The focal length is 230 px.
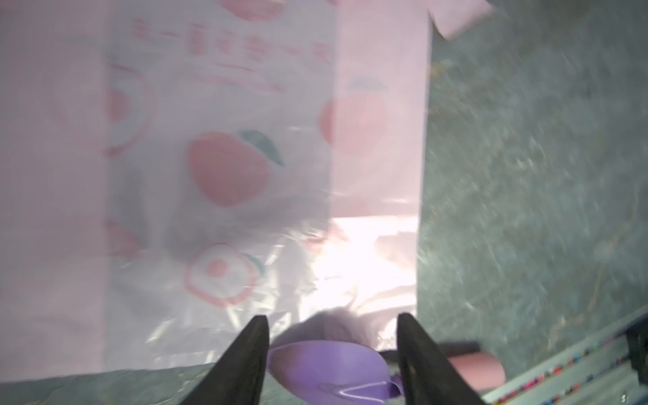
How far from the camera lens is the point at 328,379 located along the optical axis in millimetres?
172

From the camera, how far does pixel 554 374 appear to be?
0.801 feet

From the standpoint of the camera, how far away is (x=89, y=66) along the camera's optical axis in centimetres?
15.5

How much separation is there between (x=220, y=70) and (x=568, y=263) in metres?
0.38

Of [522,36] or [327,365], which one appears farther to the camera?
[522,36]

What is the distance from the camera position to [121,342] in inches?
6.53

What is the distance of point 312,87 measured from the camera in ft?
0.60

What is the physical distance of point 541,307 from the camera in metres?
0.24

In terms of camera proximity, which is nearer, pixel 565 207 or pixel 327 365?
pixel 327 365

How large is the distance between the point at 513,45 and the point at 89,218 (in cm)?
38.0

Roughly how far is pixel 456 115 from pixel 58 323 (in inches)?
13.57

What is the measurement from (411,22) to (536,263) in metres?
0.25

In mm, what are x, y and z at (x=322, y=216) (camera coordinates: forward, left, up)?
(188, 5, -13)

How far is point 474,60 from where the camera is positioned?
20.9cm

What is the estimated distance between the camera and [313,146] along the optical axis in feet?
0.61

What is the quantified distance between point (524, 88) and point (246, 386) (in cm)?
30.6

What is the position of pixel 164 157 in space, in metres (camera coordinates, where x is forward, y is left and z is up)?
(0.166, 0.119, 0.028)

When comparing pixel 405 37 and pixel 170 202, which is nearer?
pixel 170 202

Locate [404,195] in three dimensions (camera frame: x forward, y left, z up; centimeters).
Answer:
(20.2, -6.8, 0.3)

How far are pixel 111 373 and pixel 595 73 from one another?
19.88 inches

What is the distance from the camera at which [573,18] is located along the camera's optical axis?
22.8 cm
